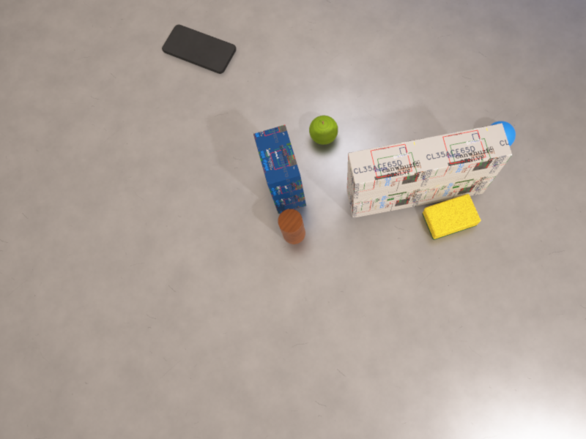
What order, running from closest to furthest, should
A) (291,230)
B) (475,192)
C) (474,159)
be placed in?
(474,159) < (291,230) < (475,192)

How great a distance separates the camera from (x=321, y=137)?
1.071 m

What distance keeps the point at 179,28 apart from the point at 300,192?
52.3 cm

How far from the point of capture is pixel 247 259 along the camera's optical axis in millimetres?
1056

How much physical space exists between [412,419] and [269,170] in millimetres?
508

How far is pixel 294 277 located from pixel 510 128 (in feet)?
1.668

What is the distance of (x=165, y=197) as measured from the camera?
110.9 centimetres

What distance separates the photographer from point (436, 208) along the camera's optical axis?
1.018 metres

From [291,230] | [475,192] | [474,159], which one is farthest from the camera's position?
[475,192]

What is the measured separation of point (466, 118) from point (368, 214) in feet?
0.958

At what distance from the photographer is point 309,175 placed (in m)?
1.095

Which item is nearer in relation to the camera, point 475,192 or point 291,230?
point 291,230

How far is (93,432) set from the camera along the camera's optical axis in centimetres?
98.5

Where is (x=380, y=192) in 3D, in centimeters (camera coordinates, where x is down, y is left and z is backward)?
(-4.8, -15.4, -93.8)

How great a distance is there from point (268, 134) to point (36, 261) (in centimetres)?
55.8

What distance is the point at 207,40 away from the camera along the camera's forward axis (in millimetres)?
1202

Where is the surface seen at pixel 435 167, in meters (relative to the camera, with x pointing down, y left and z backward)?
(-0.085, -0.234, -0.876)

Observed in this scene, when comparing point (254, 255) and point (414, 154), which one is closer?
point (414, 154)

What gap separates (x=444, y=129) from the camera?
1.099 metres

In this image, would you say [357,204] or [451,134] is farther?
[357,204]

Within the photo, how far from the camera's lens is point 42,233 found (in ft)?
3.640

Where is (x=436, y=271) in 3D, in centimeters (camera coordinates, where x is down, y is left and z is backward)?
(9.9, -27.3, -101.8)

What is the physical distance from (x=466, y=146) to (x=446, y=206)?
166 mm
